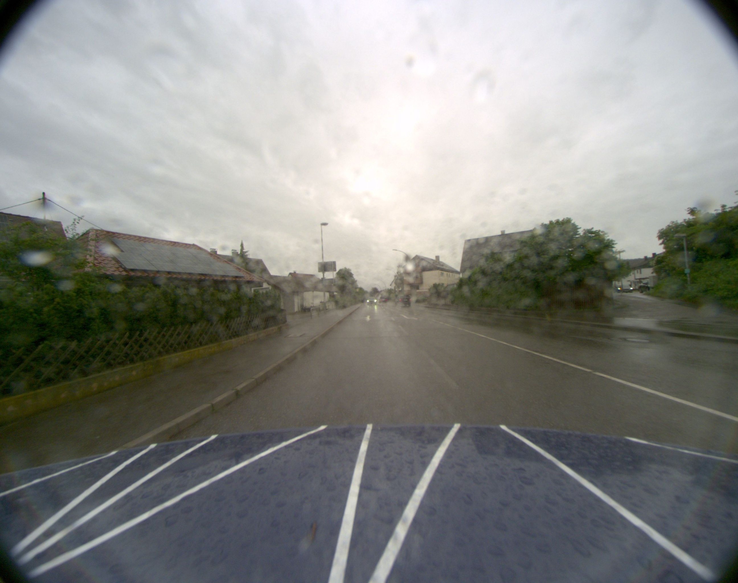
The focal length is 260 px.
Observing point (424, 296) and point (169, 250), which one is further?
point (424, 296)

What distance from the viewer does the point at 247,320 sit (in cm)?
863

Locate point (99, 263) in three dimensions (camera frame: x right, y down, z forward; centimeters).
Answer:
(-1053, -120, 1009)

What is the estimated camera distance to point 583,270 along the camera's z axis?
550 inches

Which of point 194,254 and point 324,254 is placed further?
point 324,254

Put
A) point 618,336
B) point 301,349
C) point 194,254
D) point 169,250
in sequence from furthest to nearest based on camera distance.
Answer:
point 194,254 > point 169,250 > point 618,336 > point 301,349

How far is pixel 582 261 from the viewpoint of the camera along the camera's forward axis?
14.0 m

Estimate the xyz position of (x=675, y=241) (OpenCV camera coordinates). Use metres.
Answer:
(21.93, -3.79, 18.60)

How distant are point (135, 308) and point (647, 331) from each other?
1470 centimetres

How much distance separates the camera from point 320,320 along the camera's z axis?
16.5 m

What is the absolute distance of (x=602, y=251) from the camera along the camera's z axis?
13.5 m

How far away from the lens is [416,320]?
52.7 ft

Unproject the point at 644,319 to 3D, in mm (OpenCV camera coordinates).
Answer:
(12093, 1106, 11429)

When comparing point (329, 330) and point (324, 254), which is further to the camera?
point (324, 254)

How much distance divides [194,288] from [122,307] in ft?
27.2

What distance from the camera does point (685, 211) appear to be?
20571 mm

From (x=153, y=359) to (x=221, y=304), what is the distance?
2.55m

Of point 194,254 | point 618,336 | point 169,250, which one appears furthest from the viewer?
point 194,254

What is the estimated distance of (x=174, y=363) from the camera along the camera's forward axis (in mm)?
5484

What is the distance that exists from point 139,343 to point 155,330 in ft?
2.11

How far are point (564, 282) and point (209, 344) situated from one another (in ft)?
57.2

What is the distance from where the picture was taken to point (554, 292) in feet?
51.0

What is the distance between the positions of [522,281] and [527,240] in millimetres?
2616
